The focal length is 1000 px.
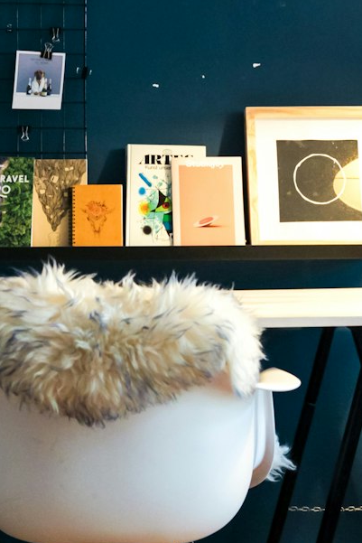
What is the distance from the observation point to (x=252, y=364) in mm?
1492

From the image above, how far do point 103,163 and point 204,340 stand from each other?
0.93 metres

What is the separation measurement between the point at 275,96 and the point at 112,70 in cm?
38

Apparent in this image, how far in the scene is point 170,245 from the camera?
221cm

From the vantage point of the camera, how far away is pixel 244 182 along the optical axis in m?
2.29

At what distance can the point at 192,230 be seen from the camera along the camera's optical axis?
7.25 feet

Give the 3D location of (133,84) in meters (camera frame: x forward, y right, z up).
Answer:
(2.26, -0.11, 0.43)

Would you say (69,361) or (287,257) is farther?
(287,257)

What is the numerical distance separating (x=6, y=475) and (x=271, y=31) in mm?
1239

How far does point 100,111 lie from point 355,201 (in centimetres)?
61

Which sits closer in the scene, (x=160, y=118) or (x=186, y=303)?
(x=186, y=303)

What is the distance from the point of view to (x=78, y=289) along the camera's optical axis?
1.47 metres

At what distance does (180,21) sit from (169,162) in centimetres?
33

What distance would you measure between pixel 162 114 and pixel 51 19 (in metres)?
0.33

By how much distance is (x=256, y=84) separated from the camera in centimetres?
229

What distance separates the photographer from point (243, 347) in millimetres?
1470

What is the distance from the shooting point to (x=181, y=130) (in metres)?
2.28

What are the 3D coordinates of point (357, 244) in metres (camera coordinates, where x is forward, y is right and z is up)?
(2.24, 0.39, 0.06)

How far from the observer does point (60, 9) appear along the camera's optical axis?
7.34 feet

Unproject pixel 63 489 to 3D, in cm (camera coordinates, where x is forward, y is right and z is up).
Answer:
(151, -18, -32)
